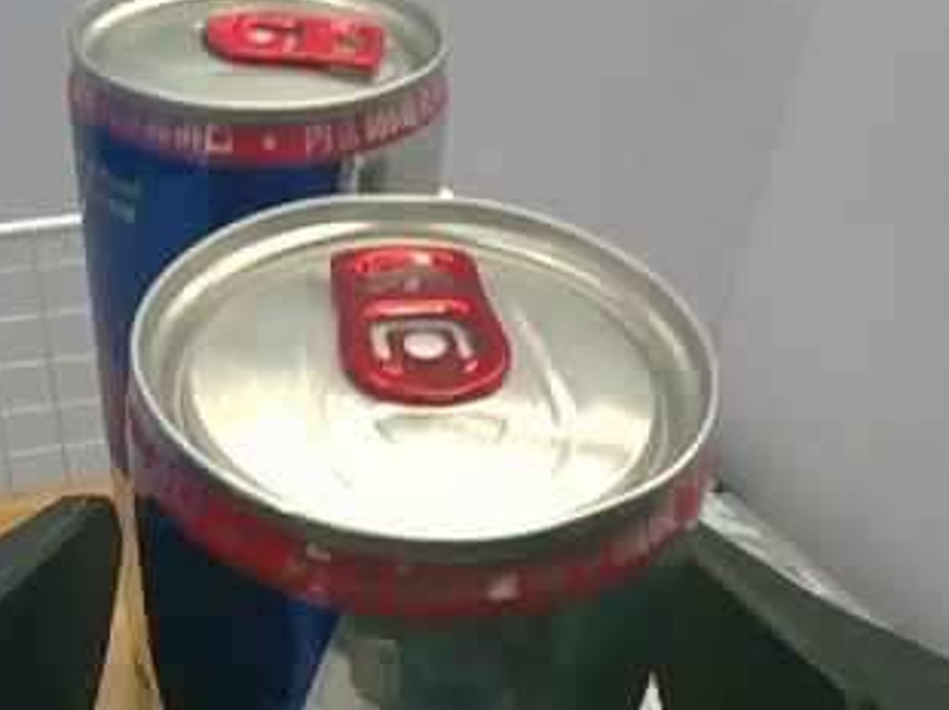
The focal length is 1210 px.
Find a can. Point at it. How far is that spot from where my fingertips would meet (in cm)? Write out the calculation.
Where the fingertips would meet: at (368, 527), depth ≈ 14.9 cm
Can: at (420, 417), depth ≈ 9.9 cm
Ahead = object depth − fingertip depth = 9.9 − 14.9 = -5.0 cm
Right of the fingertips ≈ 0.5 cm
Down from the fingertips ≈ -1.5 cm
Total distance = √(ahead² + right² + down²) = √((-5.0)² + 0.5² + (-1.5)²) = 5.2 cm
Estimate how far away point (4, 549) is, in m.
0.12
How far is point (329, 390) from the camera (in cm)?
10.3
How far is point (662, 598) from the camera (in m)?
0.11
